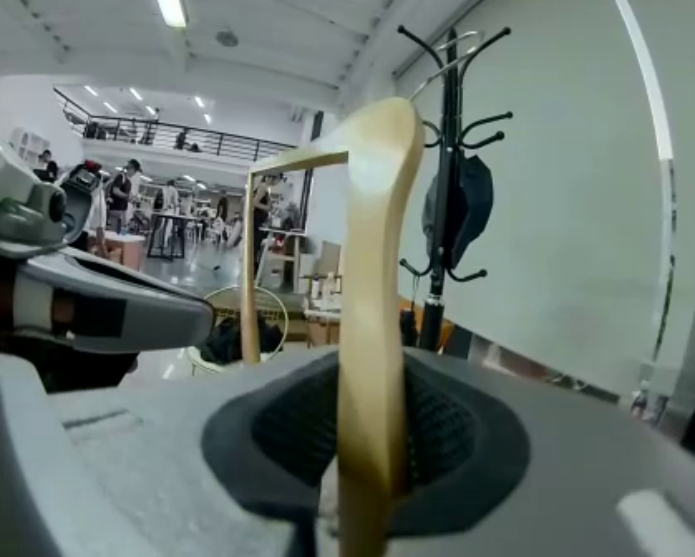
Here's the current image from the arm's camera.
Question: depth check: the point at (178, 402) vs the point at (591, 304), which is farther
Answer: the point at (591, 304)

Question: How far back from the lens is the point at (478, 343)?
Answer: 1.20 meters

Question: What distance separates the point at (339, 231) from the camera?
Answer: 2.40 meters

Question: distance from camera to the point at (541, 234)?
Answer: 0.71 meters

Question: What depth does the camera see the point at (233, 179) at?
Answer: 5.18 meters

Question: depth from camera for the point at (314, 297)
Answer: 1.77 meters

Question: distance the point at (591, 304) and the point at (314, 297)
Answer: 1.53 meters

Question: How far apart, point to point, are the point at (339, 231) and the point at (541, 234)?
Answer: 1.88 meters

